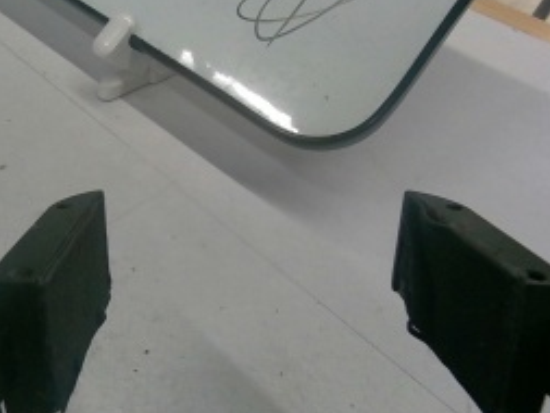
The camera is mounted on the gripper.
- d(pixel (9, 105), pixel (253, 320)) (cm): 14.7
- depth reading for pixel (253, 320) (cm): 16.1
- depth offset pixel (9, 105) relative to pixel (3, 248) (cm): 4.6
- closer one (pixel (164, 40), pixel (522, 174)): pixel (164, 40)
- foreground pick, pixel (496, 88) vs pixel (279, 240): pixel (279, 240)
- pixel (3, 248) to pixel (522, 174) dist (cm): 23.9
